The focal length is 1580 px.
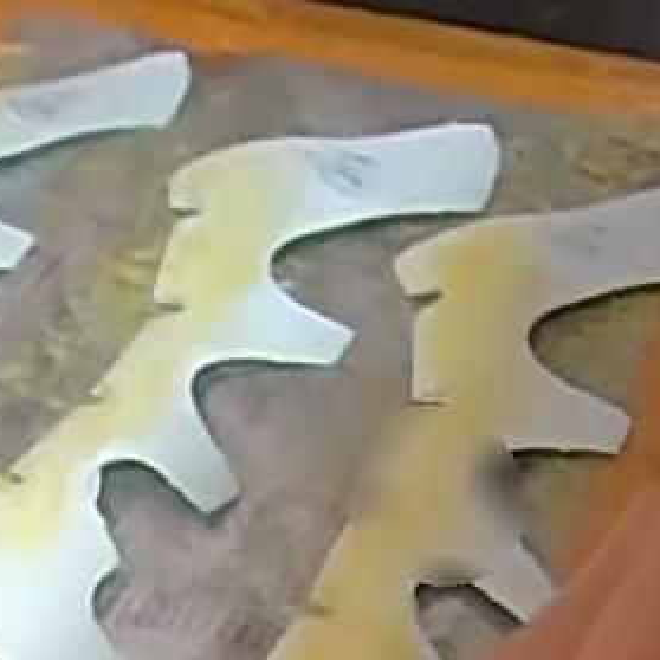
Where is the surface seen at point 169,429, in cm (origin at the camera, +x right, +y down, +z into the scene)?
(-4.0, 2.5, 39.6)

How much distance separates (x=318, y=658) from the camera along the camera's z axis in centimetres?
34.1

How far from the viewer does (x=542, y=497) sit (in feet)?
1.256

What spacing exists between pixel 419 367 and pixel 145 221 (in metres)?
0.095

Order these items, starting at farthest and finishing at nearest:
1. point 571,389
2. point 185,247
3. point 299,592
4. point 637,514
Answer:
1. point 185,247
2. point 571,389
3. point 299,592
4. point 637,514

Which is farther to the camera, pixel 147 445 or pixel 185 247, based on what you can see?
pixel 185 247

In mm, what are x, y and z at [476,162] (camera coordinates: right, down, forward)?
(43, -48, 460)

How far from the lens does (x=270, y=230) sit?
0.443m

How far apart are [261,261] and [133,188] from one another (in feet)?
0.165

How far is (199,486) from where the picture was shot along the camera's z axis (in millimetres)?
387

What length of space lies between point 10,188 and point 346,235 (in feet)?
0.334

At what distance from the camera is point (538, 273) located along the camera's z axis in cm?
42.6

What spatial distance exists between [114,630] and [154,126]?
0.568 feet

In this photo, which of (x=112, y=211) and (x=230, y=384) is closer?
(x=230, y=384)

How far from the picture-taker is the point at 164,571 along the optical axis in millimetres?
373

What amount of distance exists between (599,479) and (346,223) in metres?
0.109

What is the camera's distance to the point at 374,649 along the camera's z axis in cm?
34.4

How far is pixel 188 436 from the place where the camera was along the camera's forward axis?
394mm

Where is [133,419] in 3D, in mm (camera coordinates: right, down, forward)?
(-49, 23, 398)

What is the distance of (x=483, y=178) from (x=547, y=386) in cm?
8.3

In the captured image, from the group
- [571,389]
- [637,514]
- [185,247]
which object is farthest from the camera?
[185,247]

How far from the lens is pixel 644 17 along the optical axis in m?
0.608
